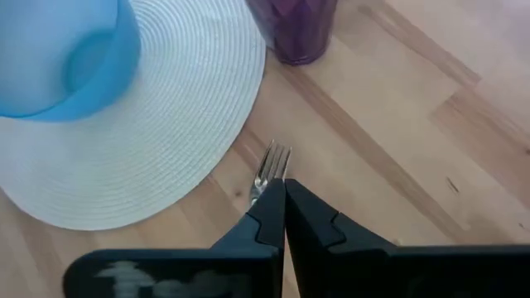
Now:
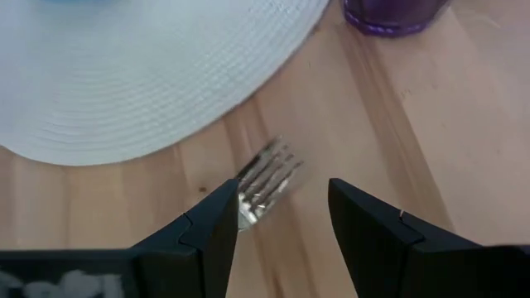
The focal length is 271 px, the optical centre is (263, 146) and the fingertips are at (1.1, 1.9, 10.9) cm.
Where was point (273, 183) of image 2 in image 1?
[282, 162]
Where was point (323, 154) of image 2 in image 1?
[302, 139]
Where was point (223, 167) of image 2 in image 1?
[245, 175]
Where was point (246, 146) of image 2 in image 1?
[254, 156]
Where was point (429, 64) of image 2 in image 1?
[336, 69]
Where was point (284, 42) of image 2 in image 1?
[250, 87]
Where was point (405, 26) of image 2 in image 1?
[314, 54]
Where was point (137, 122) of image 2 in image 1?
[176, 172]
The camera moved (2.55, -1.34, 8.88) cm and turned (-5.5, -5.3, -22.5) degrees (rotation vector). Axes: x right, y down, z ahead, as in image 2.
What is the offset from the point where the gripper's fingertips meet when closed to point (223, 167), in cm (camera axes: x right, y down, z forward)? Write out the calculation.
In image 1: (245, 175)
Lens distortion: small
Corrected for the turn = (245, 175) rotated by (5.5, 5.3, 22.5) degrees = (265, 145)
Parallax in x = 265 - 223 = 42 px
Pixels from centre = 265 - 263 = 2 px
Depth = (focal length * move right - pixels from centre * move ahead) / parallax = (271 * 2.55 - 2 * 8.88) / 42 = (691.05 - 17.76) / 42 = 673.29 / 42 = 16.0 cm
Right of the camera = (x - centre x) * depth / focal length = (223 - 263) * 16.0 / 271 = -2.4 cm
Down from the camera = (y - centre y) * depth / focal length = (167 - 146) * 16.0 / 271 = 1.2 cm
Offset = (right, down, depth) - fingertips = (-2.4, 1.2, 16.0) - (1.1, 1.9, 10.9) = (-3.5, -0.7, 5.1) cm
If I closed now, would that point be between the fingertips? no
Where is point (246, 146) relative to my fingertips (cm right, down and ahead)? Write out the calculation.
In image 1: (254, 156)
Lens distortion: small
Corrected for the turn = (254, 156) rotated by (5.5, 5.3, 22.5) degrees = (280, 131)
Parallax in x = 280 - 246 = 34 px
Pixels from centre = 280 - 263 = 17 px
Depth = (focal length * move right - pixels from centre * move ahead) / parallax = (271 * 2.55 - 17 * 8.88) / 34 = (691.05 - 150.96) / 34 = 540.09 / 34 = 15.9 cm
Right of the camera = (x - centre x) * depth / focal length = (246 - 263) * 15.9 / 271 = -1.0 cm
Down from the camera = (y - centre y) * depth / focal length = (146 - 146) * 15.9 / 271 = 0.0 cm
Offset = (right, down, depth) - fingertips = (-1.0, 0.0, 15.9) - (1.1, 1.9, 10.9) = (-2.1, -1.9, 5.0) cm
If I closed now, would that point be between the fingertips? no
